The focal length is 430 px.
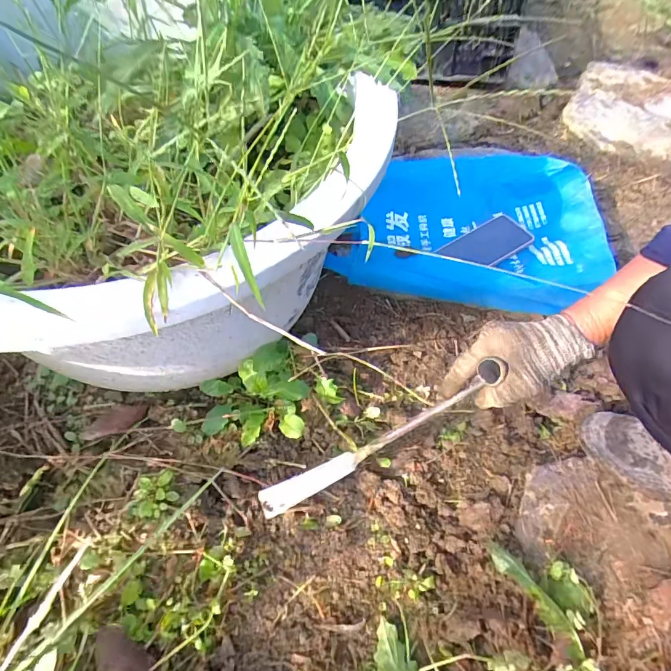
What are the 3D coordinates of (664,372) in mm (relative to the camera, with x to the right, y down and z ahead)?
(209, 24, 276)

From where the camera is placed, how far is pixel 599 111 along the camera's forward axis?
90.5cm

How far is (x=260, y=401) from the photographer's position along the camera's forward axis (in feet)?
1.961

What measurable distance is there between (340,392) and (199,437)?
0.196 m

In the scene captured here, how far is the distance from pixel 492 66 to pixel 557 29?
0.419 metres

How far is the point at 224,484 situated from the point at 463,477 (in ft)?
1.003

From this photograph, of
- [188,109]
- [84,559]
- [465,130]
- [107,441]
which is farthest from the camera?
[465,130]

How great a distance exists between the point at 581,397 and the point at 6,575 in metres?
0.743

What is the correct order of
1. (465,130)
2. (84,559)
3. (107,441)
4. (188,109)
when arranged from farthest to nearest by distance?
1. (465,130)
2. (107,441)
3. (84,559)
4. (188,109)

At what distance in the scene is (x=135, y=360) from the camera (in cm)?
44.7

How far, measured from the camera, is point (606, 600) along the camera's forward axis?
18.96 inches

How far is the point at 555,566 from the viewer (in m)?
0.476

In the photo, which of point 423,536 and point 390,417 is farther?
point 390,417

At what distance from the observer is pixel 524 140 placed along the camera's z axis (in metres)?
0.923

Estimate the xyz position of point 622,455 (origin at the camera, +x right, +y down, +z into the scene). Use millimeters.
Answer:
(343, 144, 519)

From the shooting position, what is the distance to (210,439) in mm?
563

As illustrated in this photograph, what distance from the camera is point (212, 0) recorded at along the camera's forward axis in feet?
1.505

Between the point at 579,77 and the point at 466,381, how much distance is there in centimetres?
95.9

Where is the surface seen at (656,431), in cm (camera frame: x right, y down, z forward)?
(23.5, 7.0, 31.8)

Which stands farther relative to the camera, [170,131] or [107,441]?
[107,441]

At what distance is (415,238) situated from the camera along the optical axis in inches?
29.97

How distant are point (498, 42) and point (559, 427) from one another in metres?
0.754
